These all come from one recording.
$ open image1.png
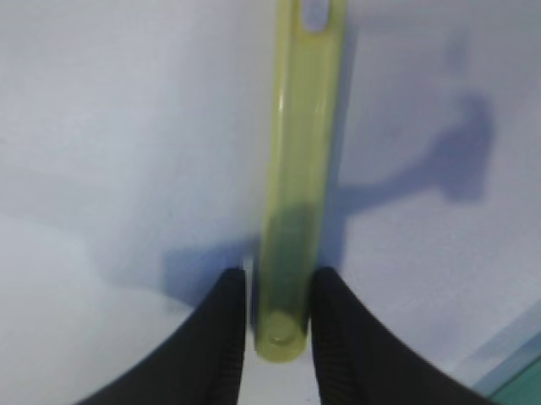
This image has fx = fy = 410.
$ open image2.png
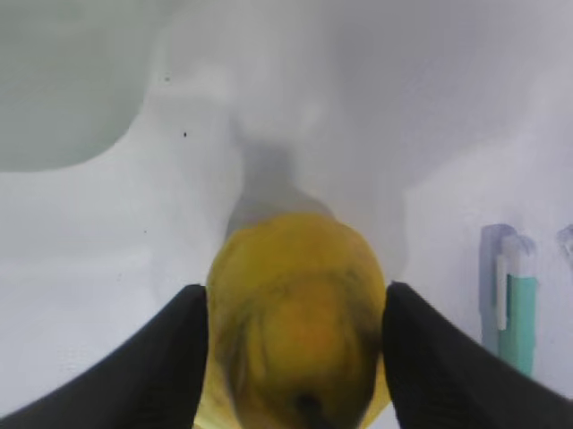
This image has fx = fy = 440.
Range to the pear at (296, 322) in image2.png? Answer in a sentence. From where the picture was taken, the pear at (296, 322) in image2.png is about 10.1 cm away.
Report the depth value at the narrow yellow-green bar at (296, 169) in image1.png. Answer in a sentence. The depth of the narrow yellow-green bar at (296, 169) in image1.png is 10.1 cm.
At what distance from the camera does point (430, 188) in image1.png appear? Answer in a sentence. The z-distance from the camera to point (430, 188) in image1.png is 10.8 cm.
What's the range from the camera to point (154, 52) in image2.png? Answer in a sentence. Point (154, 52) in image2.png is at a depth of 15.0 cm.
